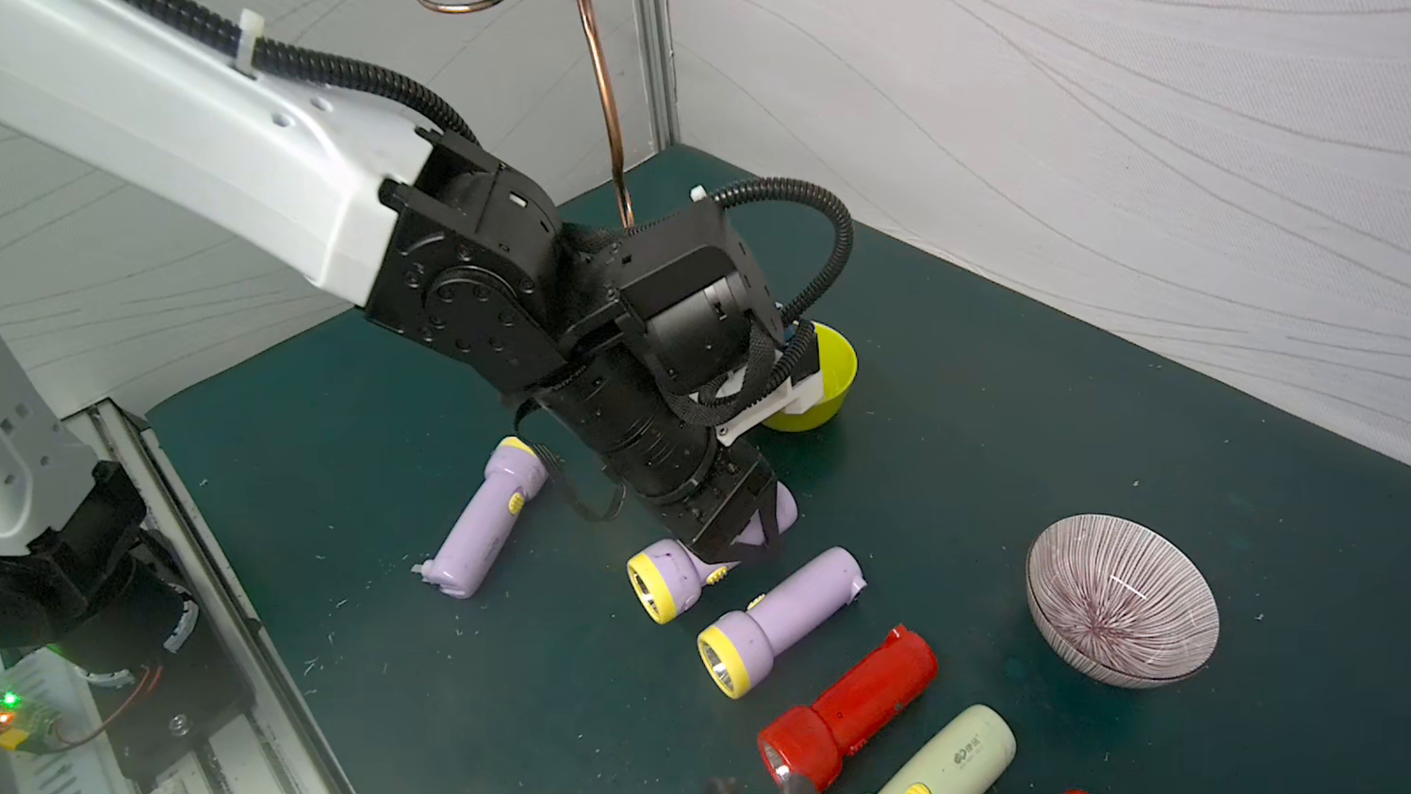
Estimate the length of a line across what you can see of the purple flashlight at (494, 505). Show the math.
Real size ~ 12.1 cm
Edges: (439, 587), (532, 451)
Size in the image = sqrt((532 - 439)**2 + (587 - 451)**2) = 165 px
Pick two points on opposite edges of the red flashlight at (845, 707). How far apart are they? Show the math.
Real size ~ 12.3 cm
Edges: (775, 778), (918, 636)
Size in the image = sqrt((918 - 775)**2 + (778 - 636)**2) = 202 px
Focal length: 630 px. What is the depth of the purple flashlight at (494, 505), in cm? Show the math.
Distance from the camera = focal length * real size / size in the image = 630 * 12.1 / 165 = 46.2 cm
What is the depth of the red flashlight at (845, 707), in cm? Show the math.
Distance from the camera = focal length * real size / size in the image = 630 * 12.3 / 202 = 38.4 cm
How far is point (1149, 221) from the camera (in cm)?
60.7
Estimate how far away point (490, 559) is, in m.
0.48
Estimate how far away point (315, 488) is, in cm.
54.3
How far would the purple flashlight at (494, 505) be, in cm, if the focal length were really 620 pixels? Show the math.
Distance from the camera = focal length * real size / size in the image = 620 * 12.1 / 165 = 45.5 cm
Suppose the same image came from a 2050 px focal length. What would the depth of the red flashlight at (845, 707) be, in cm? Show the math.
Distance from the camera = focal length * real size / size in the image = 2050 * 12.3 / 202 = 124.8 cm
